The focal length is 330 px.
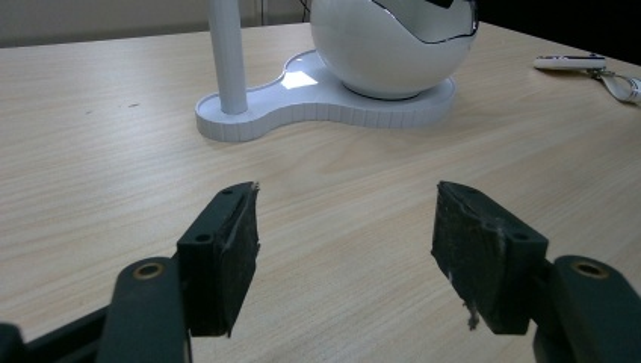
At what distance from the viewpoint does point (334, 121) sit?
0.275 m

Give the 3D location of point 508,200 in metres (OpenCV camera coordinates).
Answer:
(0.121, 0.012, 0.210)

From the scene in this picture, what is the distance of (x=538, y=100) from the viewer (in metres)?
0.338

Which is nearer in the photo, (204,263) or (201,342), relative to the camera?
(204,263)

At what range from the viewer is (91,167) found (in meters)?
0.207

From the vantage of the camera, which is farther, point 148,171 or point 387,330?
point 148,171

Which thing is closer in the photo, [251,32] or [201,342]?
[201,342]

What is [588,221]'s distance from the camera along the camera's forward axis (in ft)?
0.656

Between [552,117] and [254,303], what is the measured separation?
0.320 metres

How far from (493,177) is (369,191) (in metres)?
0.093

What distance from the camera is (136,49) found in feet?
1.274

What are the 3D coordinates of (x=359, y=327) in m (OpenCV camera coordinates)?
(0.016, 0.061, 0.137)

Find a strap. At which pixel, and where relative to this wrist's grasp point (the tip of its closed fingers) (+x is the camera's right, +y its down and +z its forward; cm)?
(622, 89), offset (31.4, -10.6, 23.7)

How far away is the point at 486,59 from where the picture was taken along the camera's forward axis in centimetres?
43.1

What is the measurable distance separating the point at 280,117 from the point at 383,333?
17.8cm

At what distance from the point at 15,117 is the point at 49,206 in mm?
128

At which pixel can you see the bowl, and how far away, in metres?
[393,46], 0.226 metres

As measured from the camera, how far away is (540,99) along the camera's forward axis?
34.1 centimetres

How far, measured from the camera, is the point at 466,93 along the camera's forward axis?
0.341 metres
